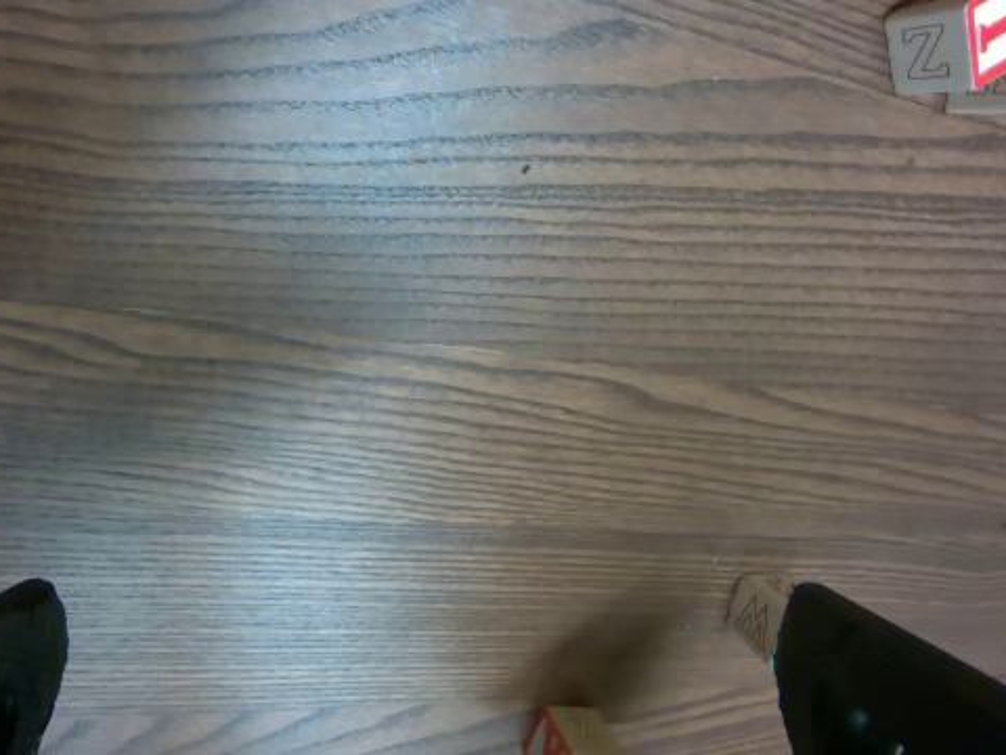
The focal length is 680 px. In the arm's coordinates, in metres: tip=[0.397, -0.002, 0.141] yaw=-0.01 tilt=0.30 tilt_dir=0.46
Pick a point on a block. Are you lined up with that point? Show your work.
Block: at (960, 40)
Where the gripper would land: (293, 342)
Offset right in the image: about 0.225 m
Offset up in the image: about 0.100 m
Image right, in the arm's axes = (cos(yaw), sin(yaw)) = (cos(-0.01), sin(-0.01)) = (1.000, -0.010)
Image up, in the arm's axes = (-sin(yaw), cos(yaw)) = (0.010, 1.000)
Move = offset right * image right + offset up * image up = 0.225 * (1.000, -0.010) + 0.100 * (0.010, 1.000) = (0.226, 0.098) m
Goal = tip + move = (0.397, -0.002) + (0.226, 0.098) = (0.623, 0.096) m
Length of the move = sqrt(0.226^2 + 0.098^2) = 0.246 m
Lined up (within 0.02 m)? 0.246 >= 0.02, so no
